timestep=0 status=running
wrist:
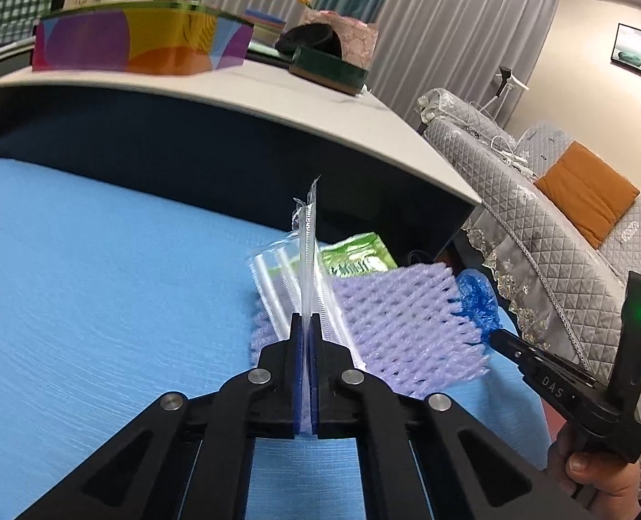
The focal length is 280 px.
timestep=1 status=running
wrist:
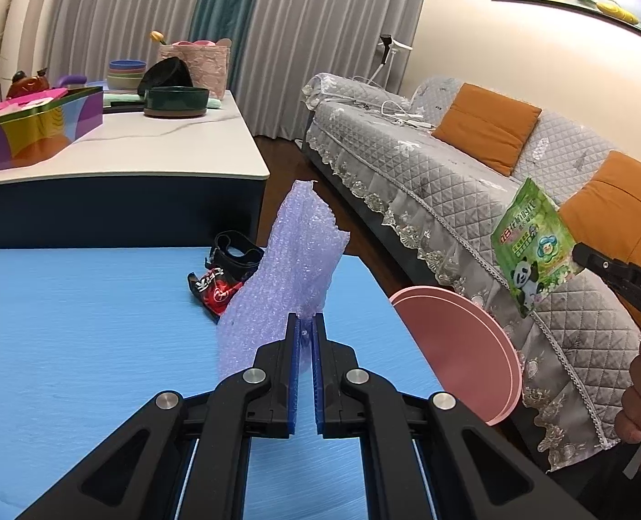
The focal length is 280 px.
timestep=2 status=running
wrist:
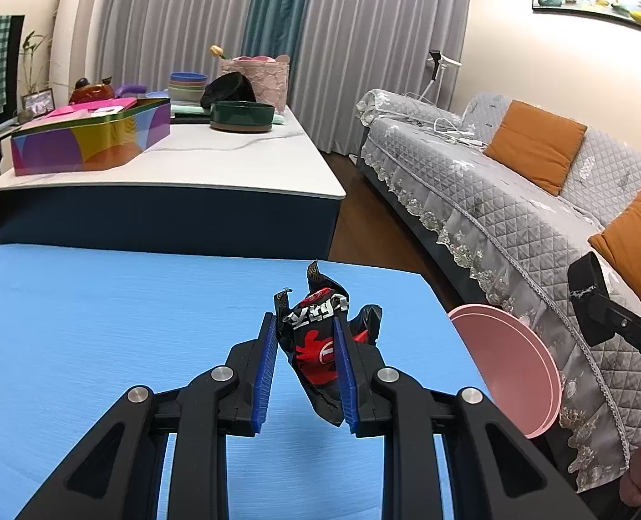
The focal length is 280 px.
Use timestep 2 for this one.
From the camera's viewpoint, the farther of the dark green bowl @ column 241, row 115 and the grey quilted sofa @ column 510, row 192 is the grey quilted sofa.
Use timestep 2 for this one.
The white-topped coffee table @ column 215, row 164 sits 0.34m from the camera.
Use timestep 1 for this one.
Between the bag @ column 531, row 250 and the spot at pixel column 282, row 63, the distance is 2.08m.
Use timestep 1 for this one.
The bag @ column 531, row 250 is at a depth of 0.22m.
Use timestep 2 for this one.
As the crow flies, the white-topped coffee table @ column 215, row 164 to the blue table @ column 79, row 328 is 0.26m.
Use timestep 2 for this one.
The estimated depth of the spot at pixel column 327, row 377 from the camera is 0.12m.
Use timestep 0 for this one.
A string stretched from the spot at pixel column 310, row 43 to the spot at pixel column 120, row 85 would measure 0.46m.
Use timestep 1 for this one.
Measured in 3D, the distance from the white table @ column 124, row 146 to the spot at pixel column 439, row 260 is 0.73m.
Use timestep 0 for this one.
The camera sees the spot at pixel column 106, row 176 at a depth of 0.20m.
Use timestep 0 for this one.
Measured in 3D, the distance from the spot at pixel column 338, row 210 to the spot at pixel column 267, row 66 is 0.40m.
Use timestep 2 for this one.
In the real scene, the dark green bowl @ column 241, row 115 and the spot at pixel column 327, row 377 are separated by 0.54m, point to point.
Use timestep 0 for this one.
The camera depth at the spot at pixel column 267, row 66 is 0.43m.
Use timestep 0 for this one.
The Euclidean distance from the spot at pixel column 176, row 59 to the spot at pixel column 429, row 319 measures 0.29m.
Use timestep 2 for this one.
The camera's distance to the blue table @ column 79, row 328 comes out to 0.20m.
